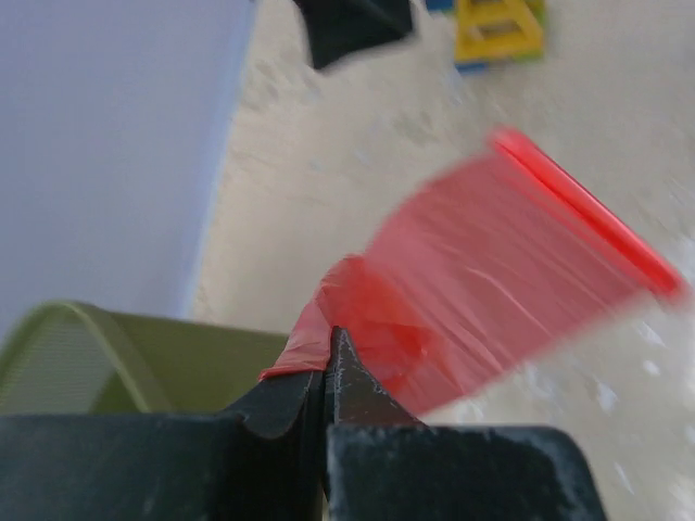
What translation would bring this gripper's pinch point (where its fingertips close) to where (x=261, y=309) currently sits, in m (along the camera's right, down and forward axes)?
(-0.122, 0.040, 0.444)

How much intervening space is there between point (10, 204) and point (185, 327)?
0.289 m

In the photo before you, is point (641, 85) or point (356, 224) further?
point (356, 224)

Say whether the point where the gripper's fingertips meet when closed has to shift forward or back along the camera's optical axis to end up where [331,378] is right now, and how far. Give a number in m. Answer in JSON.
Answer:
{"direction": "back", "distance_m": 0.053}

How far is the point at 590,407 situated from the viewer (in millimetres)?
398

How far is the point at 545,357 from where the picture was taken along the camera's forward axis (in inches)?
16.60

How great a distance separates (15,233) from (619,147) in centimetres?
66.1

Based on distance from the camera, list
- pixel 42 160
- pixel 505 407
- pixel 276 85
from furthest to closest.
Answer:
pixel 276 85, pixel 42 160, pixel 505 407

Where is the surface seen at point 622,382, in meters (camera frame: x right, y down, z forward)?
(0.250, 0.111, 0.390)

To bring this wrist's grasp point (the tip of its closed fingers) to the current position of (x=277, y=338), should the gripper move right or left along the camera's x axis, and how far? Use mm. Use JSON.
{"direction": "left", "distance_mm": 81}

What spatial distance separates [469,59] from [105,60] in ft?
1.492

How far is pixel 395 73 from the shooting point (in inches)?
21.70

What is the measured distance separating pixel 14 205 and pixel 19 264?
0.067 meters

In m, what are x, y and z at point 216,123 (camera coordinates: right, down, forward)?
(-0.225, -0.230, 0.688)

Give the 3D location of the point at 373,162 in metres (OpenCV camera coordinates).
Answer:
(0.024, -0.131, 0.547)

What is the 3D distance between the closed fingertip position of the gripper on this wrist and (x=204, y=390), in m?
0.190

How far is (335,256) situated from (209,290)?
0.221 meters

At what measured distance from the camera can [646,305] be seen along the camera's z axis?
0.391 meters

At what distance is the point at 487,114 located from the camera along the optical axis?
488 millimetres

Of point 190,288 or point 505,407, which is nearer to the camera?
point 505,407

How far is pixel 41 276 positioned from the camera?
0.506m

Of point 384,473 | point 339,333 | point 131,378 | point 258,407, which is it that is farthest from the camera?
point 131,378

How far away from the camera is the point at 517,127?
47.0 centimetres

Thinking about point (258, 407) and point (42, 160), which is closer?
point (258, 407)

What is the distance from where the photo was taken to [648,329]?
15.26 inches

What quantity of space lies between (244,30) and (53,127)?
0.348 metres

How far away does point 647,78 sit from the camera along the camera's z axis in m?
0.419
